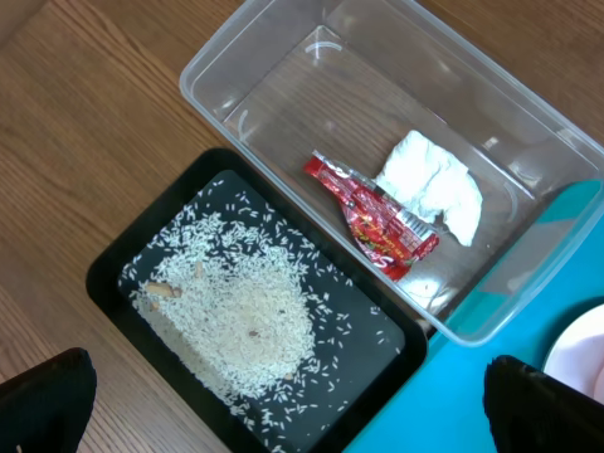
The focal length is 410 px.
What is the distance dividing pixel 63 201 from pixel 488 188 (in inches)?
17.23

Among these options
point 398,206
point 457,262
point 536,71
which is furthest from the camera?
point 536,71

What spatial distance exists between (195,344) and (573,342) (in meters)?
0.348

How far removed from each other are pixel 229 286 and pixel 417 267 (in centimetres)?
18.3

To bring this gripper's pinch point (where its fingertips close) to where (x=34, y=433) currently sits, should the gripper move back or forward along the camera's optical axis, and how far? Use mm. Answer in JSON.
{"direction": "back", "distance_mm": 21}

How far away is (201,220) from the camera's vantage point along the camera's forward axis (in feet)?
1.351

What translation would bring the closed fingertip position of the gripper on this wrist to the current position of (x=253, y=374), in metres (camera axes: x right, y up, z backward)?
(-0.043, -0.106, -0.291)

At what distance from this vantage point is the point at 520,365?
3.38 inches

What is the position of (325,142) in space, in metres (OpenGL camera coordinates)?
(0.024, 0.086, -0.422)

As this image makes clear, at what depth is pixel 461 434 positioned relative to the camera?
0.373 m

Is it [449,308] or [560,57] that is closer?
[449,308]

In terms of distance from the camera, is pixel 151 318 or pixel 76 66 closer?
pixel 151 318

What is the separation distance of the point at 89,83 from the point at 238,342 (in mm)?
326

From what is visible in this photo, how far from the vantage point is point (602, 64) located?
428 mm

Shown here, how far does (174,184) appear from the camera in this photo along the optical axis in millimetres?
398

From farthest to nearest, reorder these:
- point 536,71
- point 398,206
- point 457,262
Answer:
1. point 536,71
2. point 457,262
3. point 398,206

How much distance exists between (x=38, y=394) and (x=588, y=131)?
499 millimetres

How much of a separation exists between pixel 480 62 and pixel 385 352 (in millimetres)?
264

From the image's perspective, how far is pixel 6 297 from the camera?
41.1 cm

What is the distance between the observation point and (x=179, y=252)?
407 millimetres

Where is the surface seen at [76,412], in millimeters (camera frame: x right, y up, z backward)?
(-49, -40, -86)

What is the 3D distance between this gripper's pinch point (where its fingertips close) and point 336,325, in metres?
0.304

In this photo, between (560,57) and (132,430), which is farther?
(560,57)

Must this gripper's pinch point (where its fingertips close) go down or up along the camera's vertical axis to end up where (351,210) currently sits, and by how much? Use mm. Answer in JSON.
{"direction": "up", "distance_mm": 48}

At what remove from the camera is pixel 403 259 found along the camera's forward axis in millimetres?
362

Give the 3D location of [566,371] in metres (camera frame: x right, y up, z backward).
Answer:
(0.238, -0.130, -0.368)

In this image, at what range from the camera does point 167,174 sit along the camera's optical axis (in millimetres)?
425
